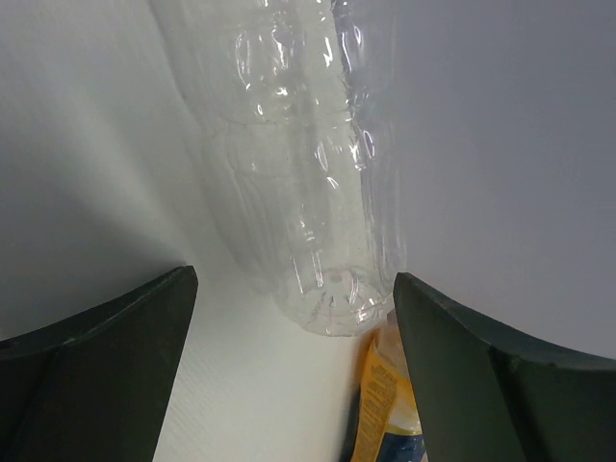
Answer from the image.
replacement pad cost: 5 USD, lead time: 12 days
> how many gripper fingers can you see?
Two gripper fingers are visible.
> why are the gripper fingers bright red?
they aren't red, they're black
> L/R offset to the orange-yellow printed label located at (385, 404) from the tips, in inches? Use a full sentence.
The left/right displacement of the orange-yellow printed label located at (385, 404) relative to the tool tip is 2.4 in right.
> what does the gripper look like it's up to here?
reaching for a clear plastic bottle
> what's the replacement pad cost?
The replacement pad costs 5 USD.
